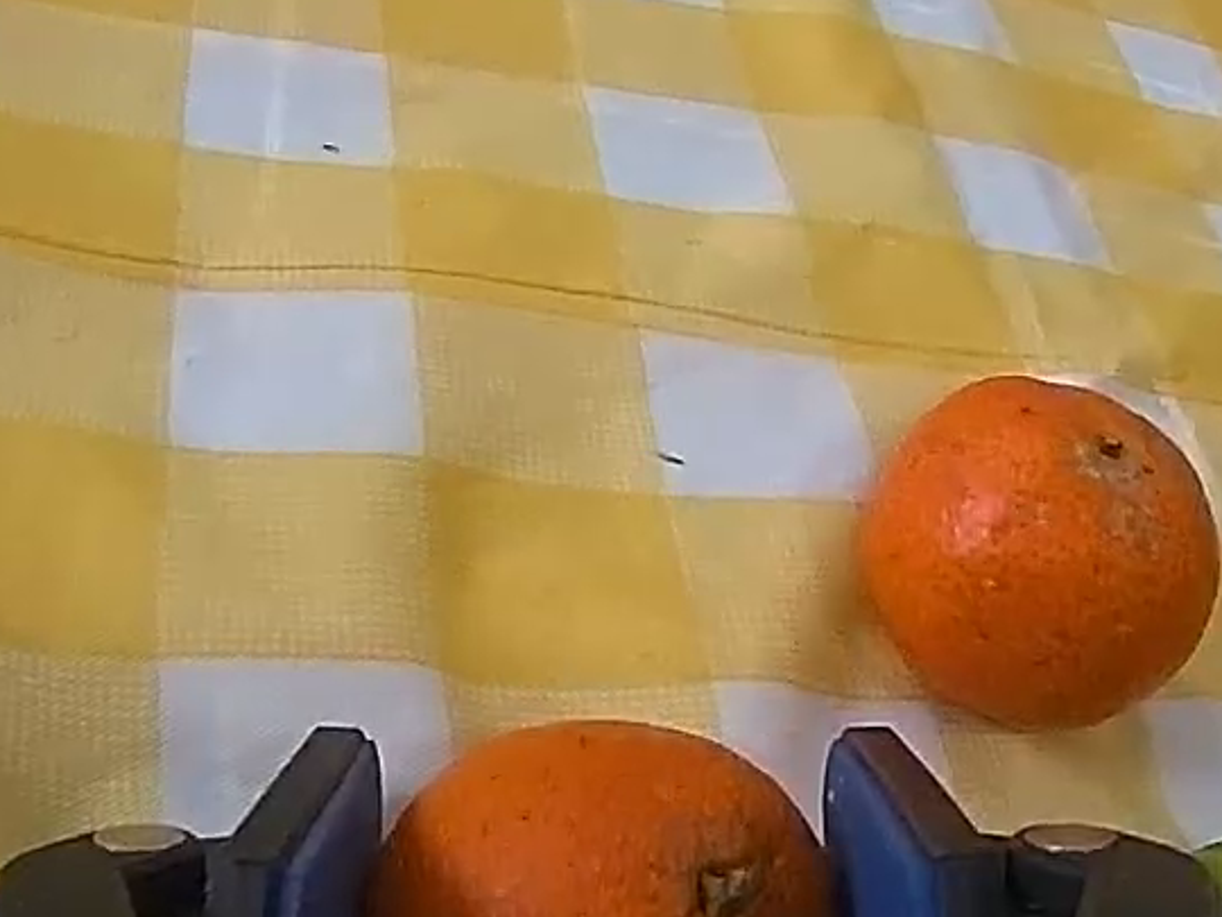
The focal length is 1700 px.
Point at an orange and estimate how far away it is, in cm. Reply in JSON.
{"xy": [1035, 528], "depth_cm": 18.4}
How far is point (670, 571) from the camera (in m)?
0.20
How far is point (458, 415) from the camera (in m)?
0.21
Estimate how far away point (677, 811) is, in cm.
12.9
